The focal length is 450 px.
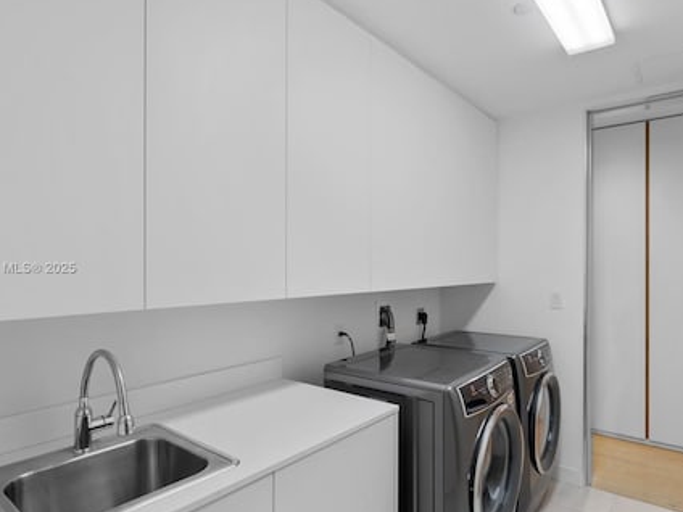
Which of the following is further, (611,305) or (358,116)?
(611,305)

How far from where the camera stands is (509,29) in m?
1.83

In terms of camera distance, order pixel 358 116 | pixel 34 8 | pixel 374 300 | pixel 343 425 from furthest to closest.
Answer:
pixel 374 300
pixel 358 116
pixel 343 425
pixel 34 8

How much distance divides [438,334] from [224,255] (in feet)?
6.80

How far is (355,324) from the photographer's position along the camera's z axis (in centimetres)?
235

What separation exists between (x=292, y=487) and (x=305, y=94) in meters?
1.26

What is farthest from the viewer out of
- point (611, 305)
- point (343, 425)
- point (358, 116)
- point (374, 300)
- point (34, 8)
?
point (611, 305)

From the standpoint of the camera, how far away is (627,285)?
3.00m

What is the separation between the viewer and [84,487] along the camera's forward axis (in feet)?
4.11

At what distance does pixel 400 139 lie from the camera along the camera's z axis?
6.78 feet

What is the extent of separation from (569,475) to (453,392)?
5.50 feet

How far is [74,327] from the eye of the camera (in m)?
1.42

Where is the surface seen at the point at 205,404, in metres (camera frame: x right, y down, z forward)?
(-0.47, 0.53, 1.63)

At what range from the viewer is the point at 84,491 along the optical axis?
1.25m

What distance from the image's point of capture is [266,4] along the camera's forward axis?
1.50 metres

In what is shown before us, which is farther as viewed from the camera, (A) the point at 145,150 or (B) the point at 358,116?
(B) the point at 358,116

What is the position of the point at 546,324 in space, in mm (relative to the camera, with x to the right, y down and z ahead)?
(1290, 429, 2668)

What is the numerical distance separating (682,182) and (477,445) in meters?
2.46

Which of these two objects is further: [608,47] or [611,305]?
[611,305]

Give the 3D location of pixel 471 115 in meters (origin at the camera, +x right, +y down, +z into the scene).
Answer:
(0.79, -0.84, 2.64)

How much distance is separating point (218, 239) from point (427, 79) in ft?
4.83

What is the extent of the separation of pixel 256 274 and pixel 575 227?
2.04 m

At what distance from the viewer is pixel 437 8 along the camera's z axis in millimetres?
1725
